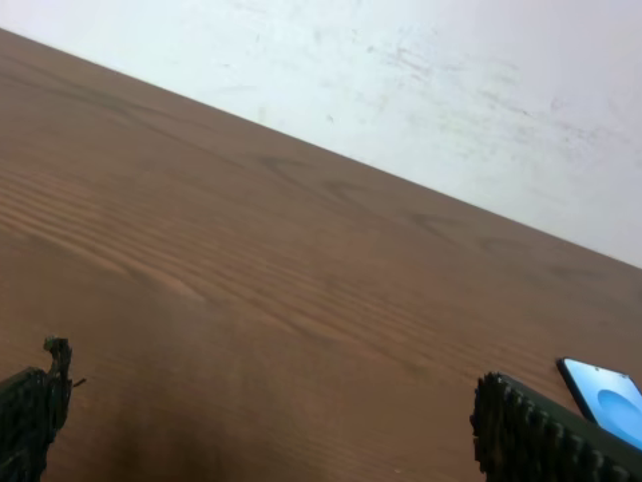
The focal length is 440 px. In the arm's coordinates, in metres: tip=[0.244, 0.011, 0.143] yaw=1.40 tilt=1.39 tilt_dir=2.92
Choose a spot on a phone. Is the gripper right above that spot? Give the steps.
Phone: at (609, 399)
Going straight down, the gripper lands: below the picture
Error right in the picture ≈ 0.348 m
Error up in the picture ≈ 0.155 m
Picture right, in the arm's axes = (cos(yaw), sin(yaw)) = (cos(1.40), sin(1.40)) = (0.170, 0.985)
Picture up, in the arm's axes = (-sin(yaw), cos(yaw)) = (-0.985, 0.170)
Move = error right × picture right + error up × picture up = 0.348 × (0.170, 0.985) + 0.155 × (-0.985, 0.170) = (-0.094, 0.369) m
Goal = tip + move = (0.244, 0.011) + (-0.094, 0.369) = (0.150, 0.380) m
Distance to move = √((-0.094)² + 0.369²) = 0.381 m
Lined up (within 0.02 m)? 0.381 ≥ 0.02, so no
